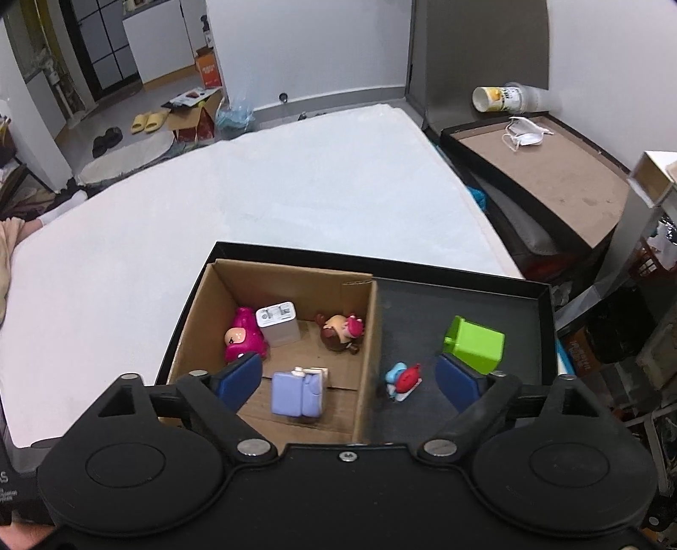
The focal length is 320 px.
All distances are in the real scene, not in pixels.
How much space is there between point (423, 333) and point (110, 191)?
619 mm

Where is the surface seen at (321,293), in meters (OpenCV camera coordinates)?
(-0.015, 0.015, 0.271)

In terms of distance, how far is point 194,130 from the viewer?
1.213 meters

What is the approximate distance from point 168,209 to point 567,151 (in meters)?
0.802

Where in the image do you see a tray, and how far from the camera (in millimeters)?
(548, 331), 279 millimeters

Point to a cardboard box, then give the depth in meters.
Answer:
[292, 271], 0.256 meters

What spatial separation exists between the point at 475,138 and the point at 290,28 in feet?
3.335

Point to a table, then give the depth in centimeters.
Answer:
(254, 203), 43.5 centimeters

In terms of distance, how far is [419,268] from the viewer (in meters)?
0.321

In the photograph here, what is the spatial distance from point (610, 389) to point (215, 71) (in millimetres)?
2329

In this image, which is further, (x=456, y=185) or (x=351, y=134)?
(x=351, y=134)

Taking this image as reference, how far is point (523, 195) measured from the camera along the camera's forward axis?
40.5cm

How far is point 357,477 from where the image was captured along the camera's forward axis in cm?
4.9

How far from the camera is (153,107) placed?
1.592 m

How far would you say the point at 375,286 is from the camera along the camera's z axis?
23.9 cm

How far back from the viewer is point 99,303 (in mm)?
363

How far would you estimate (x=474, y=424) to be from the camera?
0.203ft

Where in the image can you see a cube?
(475,344)

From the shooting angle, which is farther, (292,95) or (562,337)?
(292,95)

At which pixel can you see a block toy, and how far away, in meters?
(297, 393), 0.242 meters

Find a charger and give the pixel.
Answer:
(278, 325)

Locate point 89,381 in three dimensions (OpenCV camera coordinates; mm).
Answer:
(-325, 135, 300)

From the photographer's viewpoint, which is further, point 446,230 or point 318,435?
point 446,230
